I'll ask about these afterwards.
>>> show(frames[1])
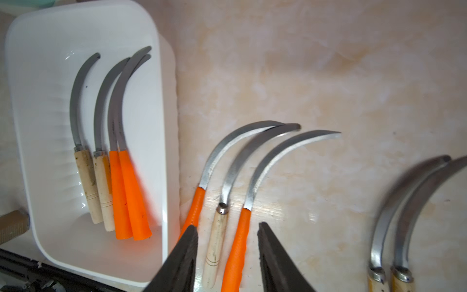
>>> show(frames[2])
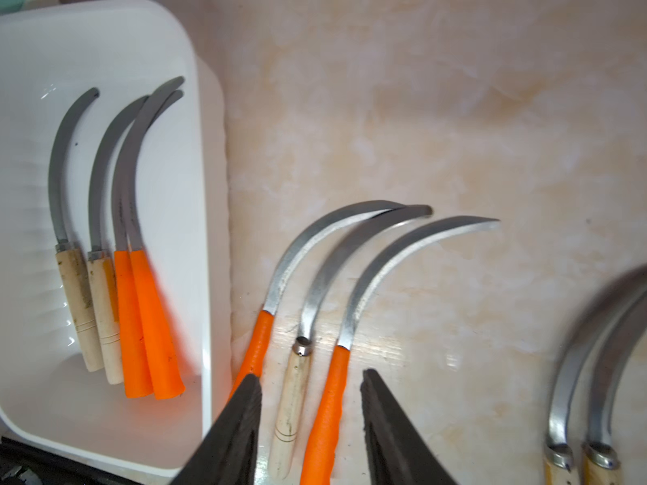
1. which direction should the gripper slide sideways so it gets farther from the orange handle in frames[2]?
Right
